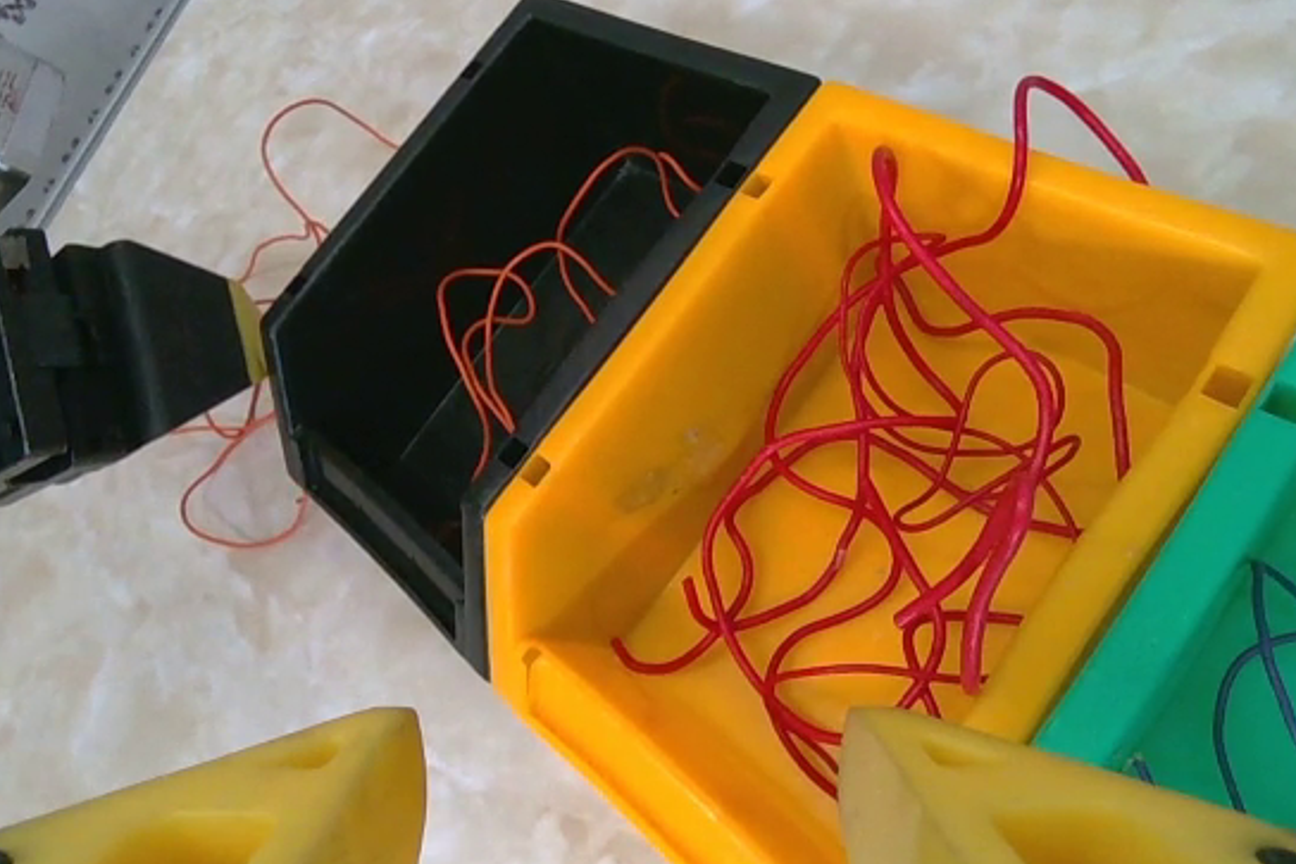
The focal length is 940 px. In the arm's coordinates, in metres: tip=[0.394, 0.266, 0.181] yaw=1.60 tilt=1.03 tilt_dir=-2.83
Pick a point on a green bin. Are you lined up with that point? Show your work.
Green bin: at (1163, 653)
Going straight down, the gripper lands at: (929, 853)
Gap right in the picture ≈ 0.056 m
Gap up in the picture ≈ 0.023 m
Picture right, in the arm's axes = (cos(yaw), sin(yaw)) = (cos(1.60), sin(1.60)) = (-0.029, 1.000)
Picture up, in the arm's axes = (-sin(yaw), cos(yaw)) = (-1.000, -0.029)
Move = gap right × picture right + gap up × picture up = 0.056 × (-0.029, 1.000) + 0.023 × (-1.000, -0.029) = (-0.025, 0.055) m
New position = tip + move = (0.394, 0.266) + (-0.025, 0.055) = (0.369, 0.321) m
Length of the move = √((-0.025)² + 0.055²) = 0.060 m
Lined up (within 0.02 m)? 0.060 ≥ 0.02, so no
